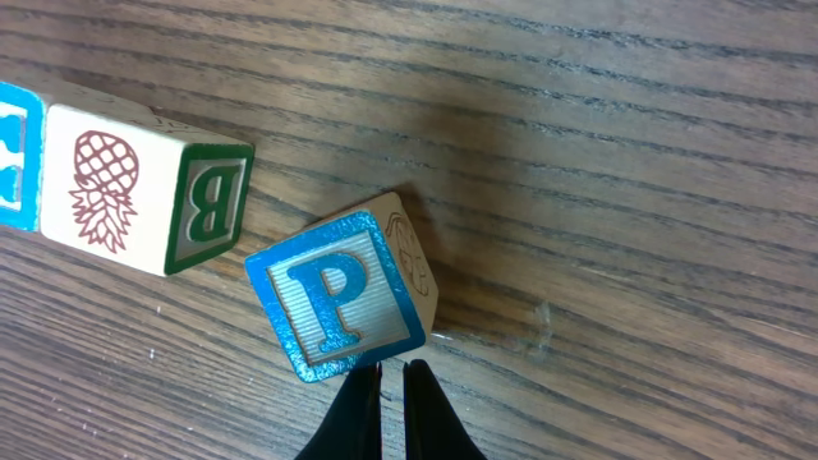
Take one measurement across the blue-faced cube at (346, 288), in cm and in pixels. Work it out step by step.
Real span ≈ 3.0 cm
Opposite edges: (318, 223), (377, 360)
Apparent span = √((377 - 318)² + (360 - 223)²) = 149 px
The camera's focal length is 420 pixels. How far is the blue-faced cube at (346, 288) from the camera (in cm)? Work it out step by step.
Distance from the camera = focal length × real span / apparent span = 420 × 3.0 / 149 = 8.5 cm
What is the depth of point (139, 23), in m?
0.109
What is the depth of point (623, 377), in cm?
10.7
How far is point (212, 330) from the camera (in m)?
0.123
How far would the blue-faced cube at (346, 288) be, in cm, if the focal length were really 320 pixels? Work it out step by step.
Distance from the camera = focal length × real span / apparent span = 320 × 3.0 / 149 = 6.4 cm
